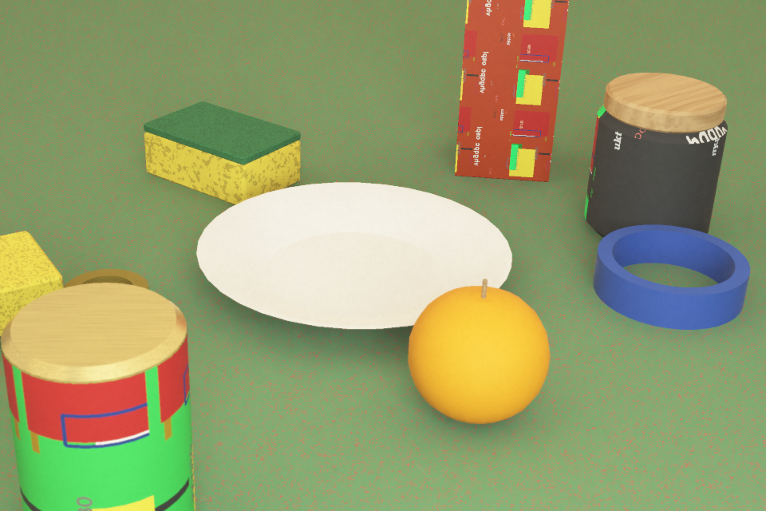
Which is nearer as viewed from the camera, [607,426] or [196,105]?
[607,426]

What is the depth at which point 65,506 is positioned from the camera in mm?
477

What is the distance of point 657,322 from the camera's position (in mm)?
706

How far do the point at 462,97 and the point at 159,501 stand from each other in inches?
18.09

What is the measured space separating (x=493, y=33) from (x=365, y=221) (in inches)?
6.63

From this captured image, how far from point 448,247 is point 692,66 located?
495 mm

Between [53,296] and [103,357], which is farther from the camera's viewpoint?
[53,296]

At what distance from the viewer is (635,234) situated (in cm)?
76.6

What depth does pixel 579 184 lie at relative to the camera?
0.889 m

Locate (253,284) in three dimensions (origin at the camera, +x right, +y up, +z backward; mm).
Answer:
(-79, -18, -716)

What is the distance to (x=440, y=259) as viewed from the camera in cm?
76.2

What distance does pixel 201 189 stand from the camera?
0.846 metres

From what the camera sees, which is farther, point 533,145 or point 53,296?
point 533,145

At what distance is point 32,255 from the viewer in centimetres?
68.0

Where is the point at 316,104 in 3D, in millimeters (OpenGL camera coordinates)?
(-58, 131, -1018)

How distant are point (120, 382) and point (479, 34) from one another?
47.3cm

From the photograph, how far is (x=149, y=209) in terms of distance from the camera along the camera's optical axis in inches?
32.40
